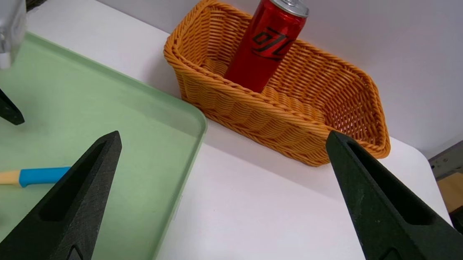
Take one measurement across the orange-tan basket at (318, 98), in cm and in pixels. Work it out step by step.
Physical size ≈ 29.2 cm
Edges: (168, 37), (389, 144)
Size in the image = √((389 - 168)² + (144 - 37)²) = 246 px
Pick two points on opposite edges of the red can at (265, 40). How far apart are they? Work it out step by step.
Physical size ≈ 5.3 cm
Edges: (246, 31), (287, 51)
Size in the image = √((287 - 246)² + (51 - 31)²) = 46 px
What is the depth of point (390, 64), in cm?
41.6
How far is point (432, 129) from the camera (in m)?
0.472
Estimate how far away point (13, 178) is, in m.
0.239
